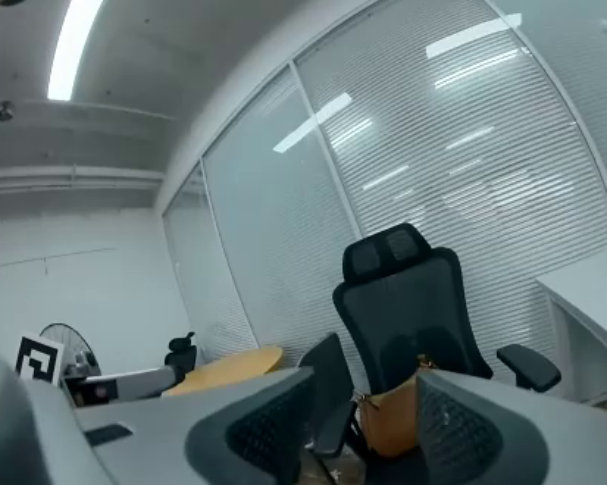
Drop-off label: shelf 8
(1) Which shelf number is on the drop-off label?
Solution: Shelf 8
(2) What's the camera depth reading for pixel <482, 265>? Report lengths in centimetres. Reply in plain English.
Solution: Pixel <482, 265> sits about 69.5 cm away.
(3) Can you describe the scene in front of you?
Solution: I'm looking across an office with white walls, fluorescent ceiling lights and glass partitions fitted with blinds. A black mesh office chair with a headrest stands ahead of me with a tan bag on it, and there are pale desk surfaces nearby. Further back on the left are a wooden tabletop, a round fan-like object and a black-and-white square marker.
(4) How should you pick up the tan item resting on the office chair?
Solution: Gently, gripping it near the top.
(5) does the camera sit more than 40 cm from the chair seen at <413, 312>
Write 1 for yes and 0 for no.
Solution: 1
